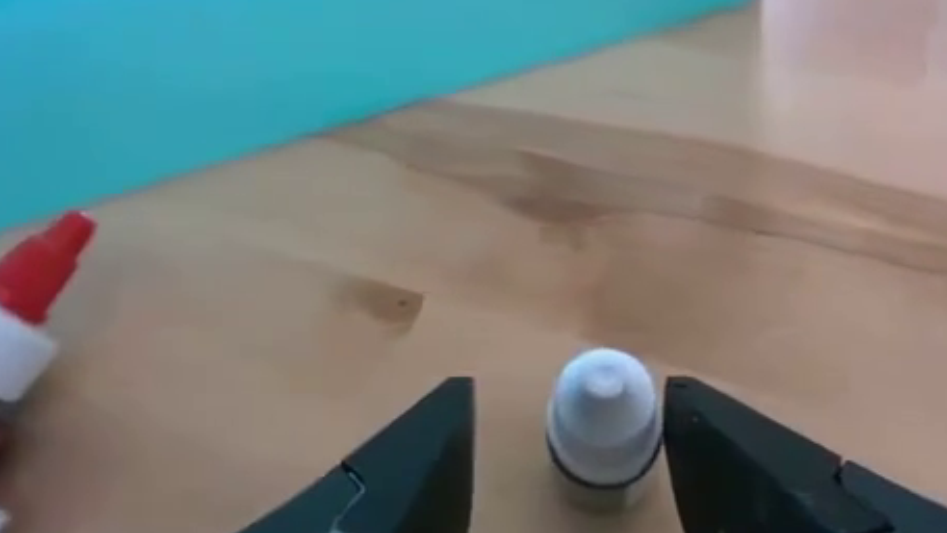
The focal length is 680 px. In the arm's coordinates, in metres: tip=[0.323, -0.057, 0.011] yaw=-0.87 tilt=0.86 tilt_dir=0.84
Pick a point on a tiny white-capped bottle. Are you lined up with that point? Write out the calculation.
Tiny white-capped bottle: at (600, 427)
Going straight down, the gripper lands at: (584, 415)
Offset right in the picture ≈ 0.002 m
Offset up in the picture ≈ -0.003 m
Picture right, in the arm's axes = (cos(yaw), sin(yaw)) = (cos(-0.87), sin(-0.87)) = (0.645, -0.764)
Picture up, in the arm's axes = (-sin(yaw), cos(yaw)) = (0.764, 0.645)
Move = offset right × picture right + offset up × picture up = 0.002 × (0.645, -0.764) + (-0.003) × (0.764, 0.645) = (-0.001, -0.003) m
New position = tip + move = (0.323, -0.057) + (-0.001, -0.003) = (0.322, -0.060) m
Distance to move = √((-0.001)² + (-0.003)²) = 0.003 m
Lined up (within 0.02 m)? 0.003 < 0.02, so yes
